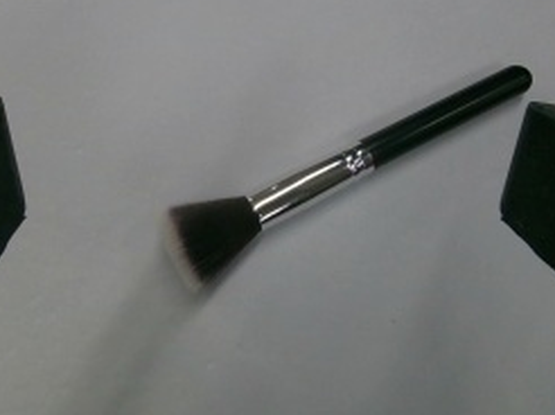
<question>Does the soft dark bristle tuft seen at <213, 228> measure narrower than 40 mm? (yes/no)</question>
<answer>Yes</answer>
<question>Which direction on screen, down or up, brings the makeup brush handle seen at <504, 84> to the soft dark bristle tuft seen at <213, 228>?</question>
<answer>Down</answer>
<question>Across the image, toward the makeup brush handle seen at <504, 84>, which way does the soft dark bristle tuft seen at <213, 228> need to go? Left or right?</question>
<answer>Right</answer>
